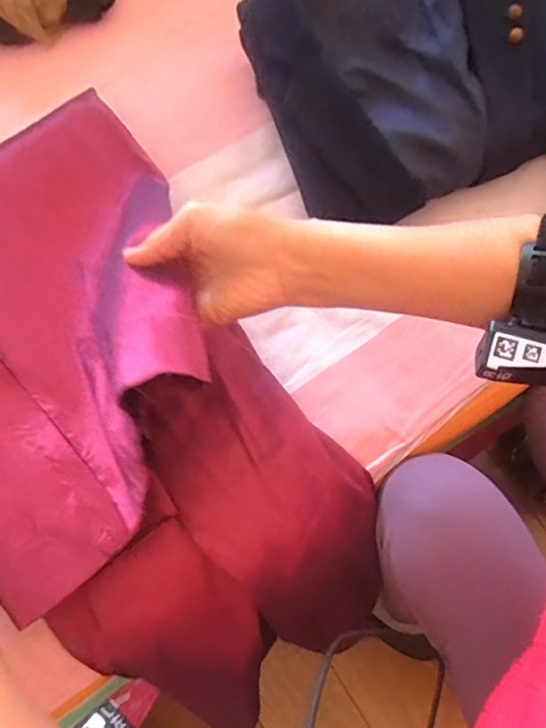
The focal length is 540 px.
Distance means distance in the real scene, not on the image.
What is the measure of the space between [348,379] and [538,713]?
321 mm

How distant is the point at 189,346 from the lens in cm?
38.1

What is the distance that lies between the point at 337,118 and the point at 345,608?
0.449m

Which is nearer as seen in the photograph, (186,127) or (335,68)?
(335,68)

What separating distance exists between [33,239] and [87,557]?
10.93 inches

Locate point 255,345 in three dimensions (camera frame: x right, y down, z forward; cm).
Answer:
(-1.5, -1.4, 52.3)

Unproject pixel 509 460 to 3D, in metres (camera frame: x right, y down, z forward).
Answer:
(0.404, 0.167, 0.878)

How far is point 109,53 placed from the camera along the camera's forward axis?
1.970 feet

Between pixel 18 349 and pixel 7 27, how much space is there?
13.09 inches

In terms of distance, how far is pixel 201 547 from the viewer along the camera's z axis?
0.448m

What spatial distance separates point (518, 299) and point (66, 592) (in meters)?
0.395

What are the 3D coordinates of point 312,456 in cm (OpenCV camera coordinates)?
(3.6, 8.3, 46.5)

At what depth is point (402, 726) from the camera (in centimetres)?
79.5

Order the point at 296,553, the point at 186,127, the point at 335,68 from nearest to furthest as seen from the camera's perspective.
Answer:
the point at 296,553 < the point at 335,68 < the point at 186,127

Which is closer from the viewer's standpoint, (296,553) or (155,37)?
(296,553)

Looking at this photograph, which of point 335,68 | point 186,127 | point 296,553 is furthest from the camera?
point 186,127

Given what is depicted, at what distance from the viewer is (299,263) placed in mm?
385

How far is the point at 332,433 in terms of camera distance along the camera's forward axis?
1.601 feet

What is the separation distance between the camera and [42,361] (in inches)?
19.47

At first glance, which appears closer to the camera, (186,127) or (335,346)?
(335,346)

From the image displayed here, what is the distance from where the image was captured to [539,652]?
24.8 centimetres

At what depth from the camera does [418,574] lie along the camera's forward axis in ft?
1.464

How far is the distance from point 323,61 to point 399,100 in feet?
0.249
